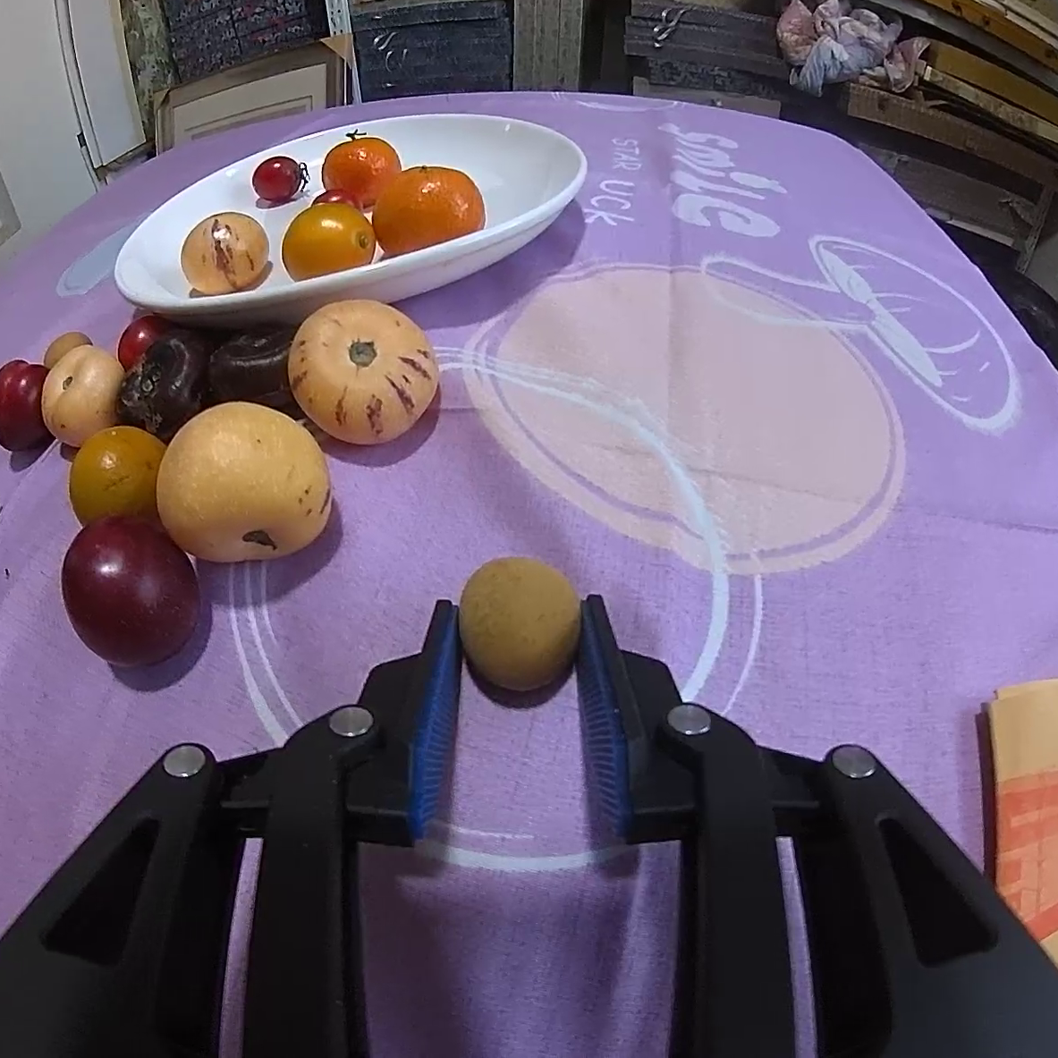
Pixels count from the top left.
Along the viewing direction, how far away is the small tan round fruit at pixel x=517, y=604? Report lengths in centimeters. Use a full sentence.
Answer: Looking through the camera, the small tan round fruit at pixel x=517, y=604 is about 11.4 cm away.
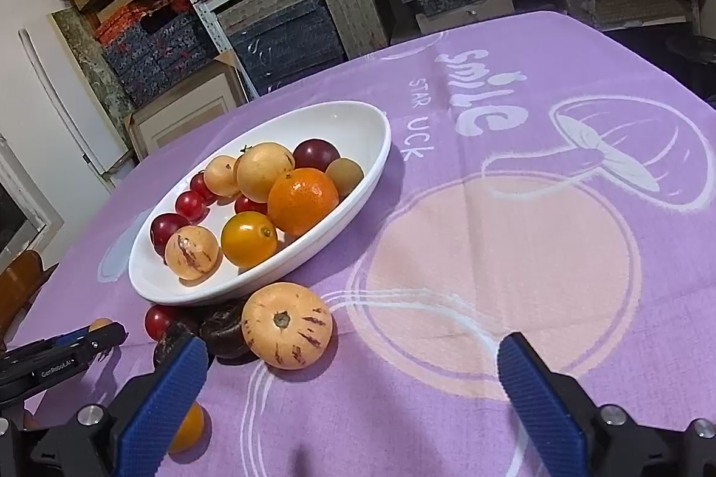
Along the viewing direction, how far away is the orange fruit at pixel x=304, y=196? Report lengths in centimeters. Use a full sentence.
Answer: Looking through the camera, the orange fruit at pixel x=304, y=196 is about 23.9 cm away.
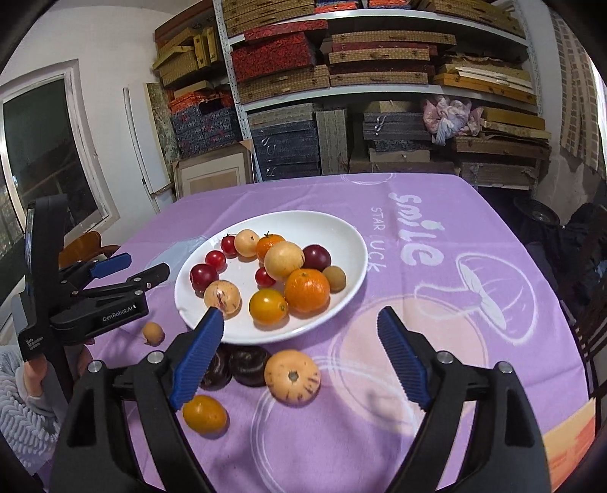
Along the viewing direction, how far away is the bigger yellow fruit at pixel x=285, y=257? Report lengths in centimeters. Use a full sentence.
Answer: Looking through the camera, the bigger yellow fruit at pixel x=285, y=257 is about 25.6 cm away.
